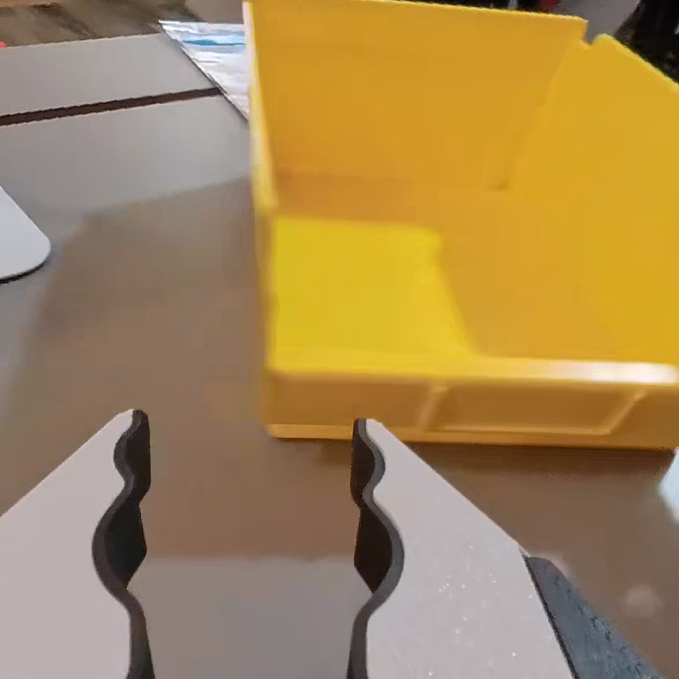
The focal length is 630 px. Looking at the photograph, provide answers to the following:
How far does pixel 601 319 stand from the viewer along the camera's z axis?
369 mm

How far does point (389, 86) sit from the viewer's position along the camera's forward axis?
1.474 feet

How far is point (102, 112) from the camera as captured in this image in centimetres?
53.0

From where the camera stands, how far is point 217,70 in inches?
25.12

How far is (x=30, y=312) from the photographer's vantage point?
31.1 centimetres

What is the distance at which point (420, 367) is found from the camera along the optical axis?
22.7 cm

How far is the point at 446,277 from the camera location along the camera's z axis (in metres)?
0.39

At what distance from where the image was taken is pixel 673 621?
22.4 cm

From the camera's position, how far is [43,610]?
72 millimetres
